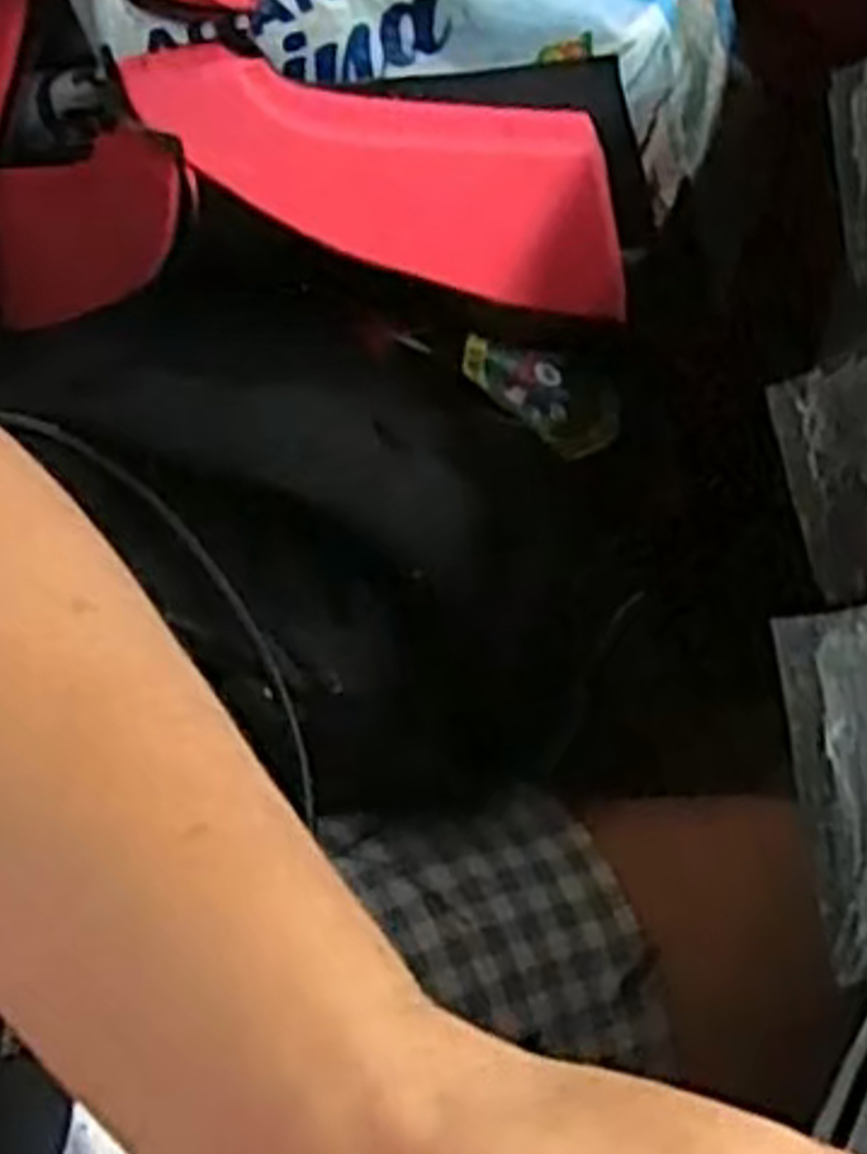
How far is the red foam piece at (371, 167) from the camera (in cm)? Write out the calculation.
Endpoints: (134, 116), (614, 205)
True size ≈ 16.3 cm
Apparent size = √((614 − 134)² + (205 − 116)²) = 488 px
Focal length ≈ 1430 px
Distance from the camera = focal length × true size ÷ apparent size = 1430 × 16.3 ÷ 488 = 47.8 cm
